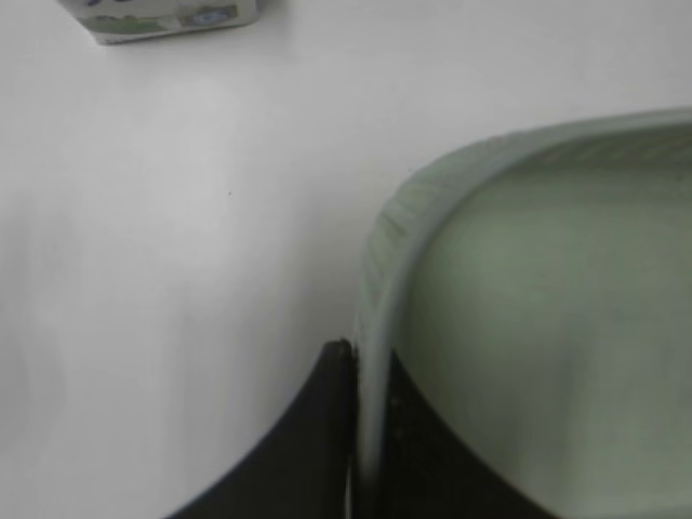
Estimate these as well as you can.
Find the depth of the surface at 147,34. Give it in mm. Return JSON.

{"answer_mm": 201}

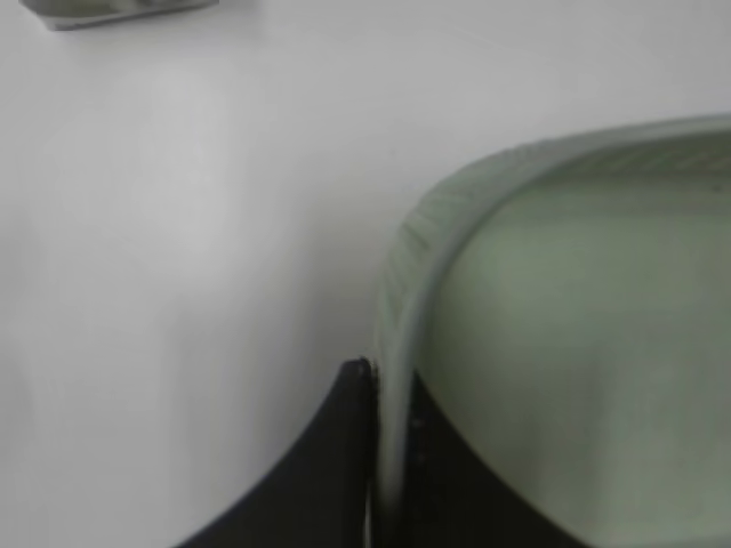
Find the depth of the basket at pixel 571,331. Give it in mm. Return JSON.

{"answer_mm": 180}

